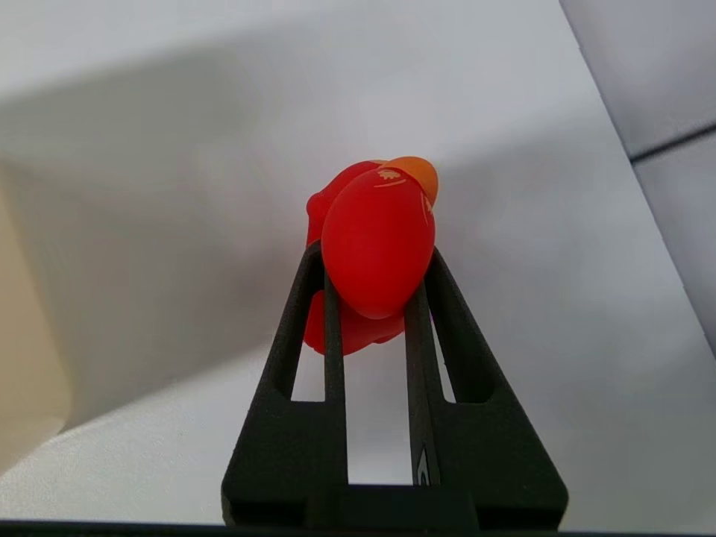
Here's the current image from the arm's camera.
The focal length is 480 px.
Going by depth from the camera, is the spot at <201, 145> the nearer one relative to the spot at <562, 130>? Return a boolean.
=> True
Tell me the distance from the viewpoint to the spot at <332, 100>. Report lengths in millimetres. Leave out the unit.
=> 192
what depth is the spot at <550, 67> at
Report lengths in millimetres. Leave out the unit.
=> 230
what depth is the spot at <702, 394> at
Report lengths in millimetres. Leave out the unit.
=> 223
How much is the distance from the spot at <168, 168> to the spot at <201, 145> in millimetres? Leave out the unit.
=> 15
